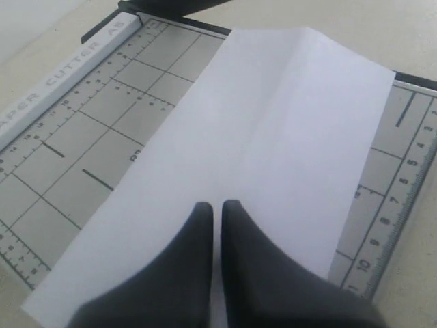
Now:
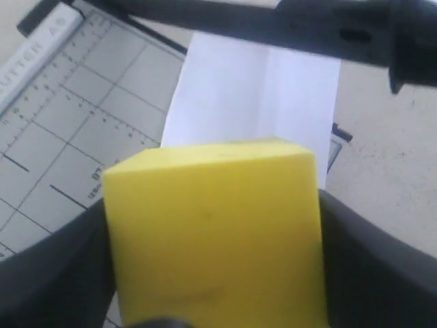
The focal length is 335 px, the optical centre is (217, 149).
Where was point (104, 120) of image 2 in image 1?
[151, 104]
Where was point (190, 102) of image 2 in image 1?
[247, 75]
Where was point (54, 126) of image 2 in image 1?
[99, 113]
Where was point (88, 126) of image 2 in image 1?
[133, 111]
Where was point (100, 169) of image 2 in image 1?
[139, 150]
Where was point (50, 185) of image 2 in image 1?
[83, 170]
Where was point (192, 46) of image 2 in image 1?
[250, 28]
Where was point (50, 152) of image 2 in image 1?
[89, 137]
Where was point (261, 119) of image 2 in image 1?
[337, 79]
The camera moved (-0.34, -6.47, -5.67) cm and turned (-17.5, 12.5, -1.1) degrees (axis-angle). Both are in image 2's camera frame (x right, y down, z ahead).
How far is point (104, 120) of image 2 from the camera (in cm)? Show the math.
In image 1: (151, 104)
Lens distortion: small
With the camera's turn undone = (151, 104) rotated by (17.5, -12.5, 1.1) degrees = (61, -19)
Parallax in y = -19 − 120 = -139 px
Pixels from centre = -19 − 149 = -168 px
Depth = (focal length × move down − pixels from centre × move ahead) / parallax = (335 × (-6.47) − (-168) × (-5.67)) / (-139) = (-2167.45 − 952.56) / (-139) = -3120.01 / (-139) = 22.4 cm
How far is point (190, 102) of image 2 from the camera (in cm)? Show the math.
In image 1: (247, 75)
Lens distortion: small
With the camera's turn undone = (247, 75) rotated by (17.5, -12.5, 1.1) degrees = (175, -45)
Parallax in y = -45 − 102 = -147 px
Pixels from centre = -45 − 149 = -194 px
Depth = (focal length × move down − pixels from centre × move ahead) / parallax = (335 × (-6.47) − (-194) × (-5.67)) / (-147) = (-2167.45 − 1099.98) / (-147) = -3267.43 / (-147) = 22.2 cm
